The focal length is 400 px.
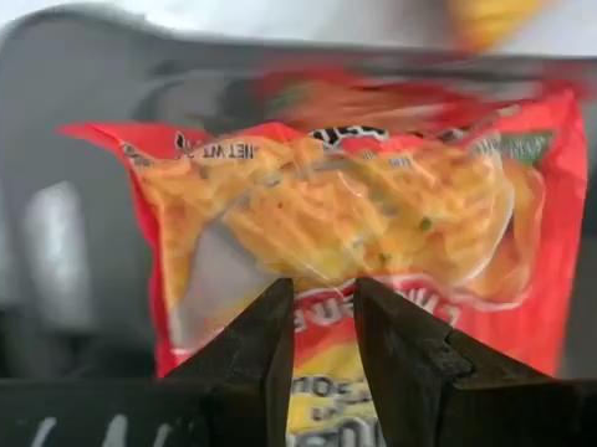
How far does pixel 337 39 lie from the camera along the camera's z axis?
0.538 ft

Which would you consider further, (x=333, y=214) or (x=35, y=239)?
(x=35, y=239)

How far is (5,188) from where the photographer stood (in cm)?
16.3

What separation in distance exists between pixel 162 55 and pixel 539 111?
13.3 cm

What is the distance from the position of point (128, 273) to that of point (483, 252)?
5.84 inches

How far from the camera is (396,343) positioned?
75 mm

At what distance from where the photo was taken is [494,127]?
0.112 m

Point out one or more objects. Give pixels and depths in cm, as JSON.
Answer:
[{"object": "red-pink Maruchan packet", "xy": [358, 211], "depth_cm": 10.0}, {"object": "grey tray", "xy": [49, 186], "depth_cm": 16.5}]

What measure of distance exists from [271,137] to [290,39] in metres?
0.082

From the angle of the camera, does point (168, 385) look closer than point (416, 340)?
Yes

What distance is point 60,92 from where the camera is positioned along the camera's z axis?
155 mm

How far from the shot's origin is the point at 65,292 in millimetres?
180

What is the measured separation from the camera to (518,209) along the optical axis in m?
0.111

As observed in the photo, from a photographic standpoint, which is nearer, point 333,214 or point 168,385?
point 168,385

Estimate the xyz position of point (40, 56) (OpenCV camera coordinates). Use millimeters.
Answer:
(-99, -64, 150)

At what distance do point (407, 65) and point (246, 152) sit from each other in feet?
0.346

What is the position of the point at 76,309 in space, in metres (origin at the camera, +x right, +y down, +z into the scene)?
(-0.104, 0.040, 0.184)

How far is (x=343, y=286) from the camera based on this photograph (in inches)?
3.95
